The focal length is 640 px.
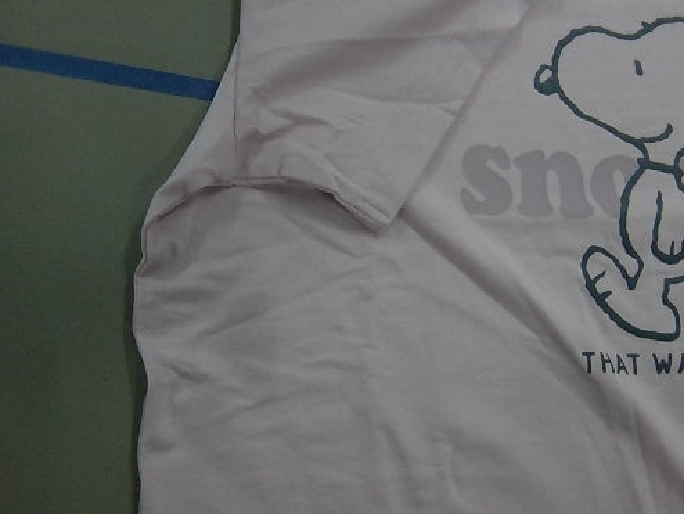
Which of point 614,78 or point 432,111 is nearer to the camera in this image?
point 432,111

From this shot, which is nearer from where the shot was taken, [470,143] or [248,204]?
[248,204]

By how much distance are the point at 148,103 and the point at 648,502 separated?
11.33 inches

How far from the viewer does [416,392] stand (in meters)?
0.281

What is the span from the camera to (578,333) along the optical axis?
29.7 cm

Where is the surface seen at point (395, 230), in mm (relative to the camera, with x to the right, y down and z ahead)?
(24, -12, 294)

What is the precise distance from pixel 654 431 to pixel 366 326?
0.472 ft

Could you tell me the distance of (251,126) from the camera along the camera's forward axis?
290mm

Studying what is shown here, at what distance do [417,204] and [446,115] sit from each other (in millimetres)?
47

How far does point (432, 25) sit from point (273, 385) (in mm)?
188

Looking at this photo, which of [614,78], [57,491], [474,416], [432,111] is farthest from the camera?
[614,78]

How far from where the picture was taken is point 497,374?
0.288 meters

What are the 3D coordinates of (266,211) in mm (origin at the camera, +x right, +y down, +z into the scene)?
(-33, -20, 288)

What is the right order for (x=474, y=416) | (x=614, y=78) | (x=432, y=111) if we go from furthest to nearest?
(x=614, y=78), (x=432, y=111), (x=474, y=416)

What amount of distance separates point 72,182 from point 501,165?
0.194 metres

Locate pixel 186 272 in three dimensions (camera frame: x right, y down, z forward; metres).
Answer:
(-0.066, 0.007, 0.276)

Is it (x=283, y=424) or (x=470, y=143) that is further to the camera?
(x=470, y=143)

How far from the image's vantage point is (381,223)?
293mm

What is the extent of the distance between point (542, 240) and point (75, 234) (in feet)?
0.685

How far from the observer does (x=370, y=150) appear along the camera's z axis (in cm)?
29.7

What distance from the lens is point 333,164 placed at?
0.956 ft

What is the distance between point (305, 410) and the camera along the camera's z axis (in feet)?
0.899

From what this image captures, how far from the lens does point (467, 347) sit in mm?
288
